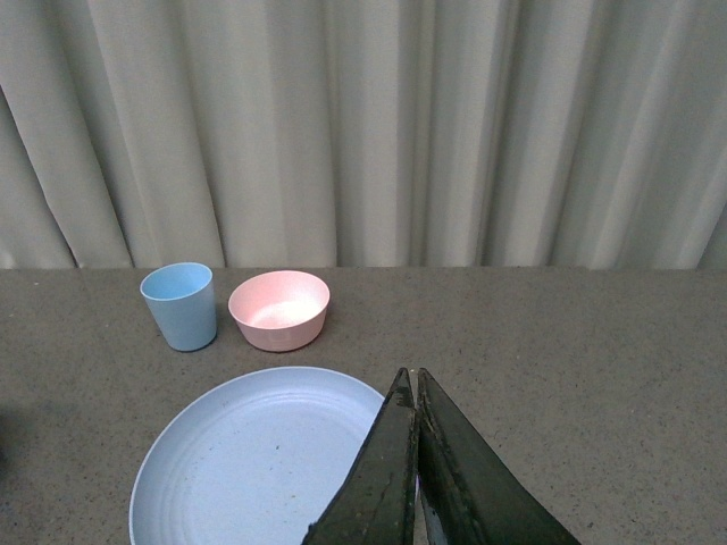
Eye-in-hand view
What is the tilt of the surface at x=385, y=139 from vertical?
1°
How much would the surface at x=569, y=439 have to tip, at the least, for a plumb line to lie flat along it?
90°
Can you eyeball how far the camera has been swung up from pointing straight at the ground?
59°
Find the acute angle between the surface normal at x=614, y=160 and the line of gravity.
90°
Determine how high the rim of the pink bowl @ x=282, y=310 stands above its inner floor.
0.043 m
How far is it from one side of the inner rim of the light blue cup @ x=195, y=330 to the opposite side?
0.071 m
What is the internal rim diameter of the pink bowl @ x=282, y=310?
0.111 m
